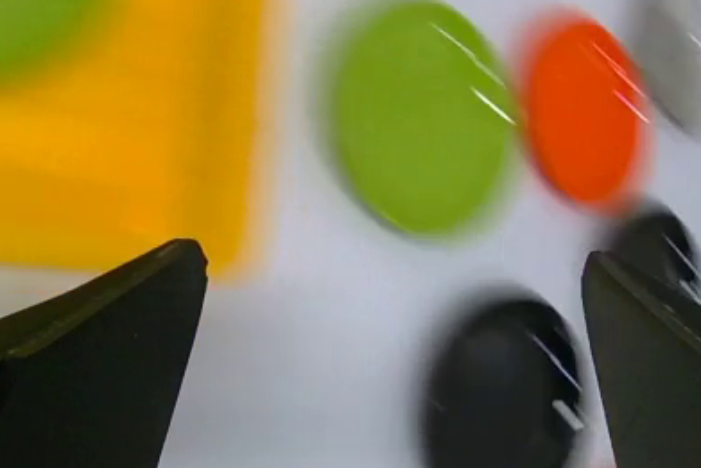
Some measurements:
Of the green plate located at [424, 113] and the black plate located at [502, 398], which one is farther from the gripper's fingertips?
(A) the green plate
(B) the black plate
B
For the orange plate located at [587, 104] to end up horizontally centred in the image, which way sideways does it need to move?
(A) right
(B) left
B
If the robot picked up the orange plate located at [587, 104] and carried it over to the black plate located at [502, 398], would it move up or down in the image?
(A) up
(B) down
B
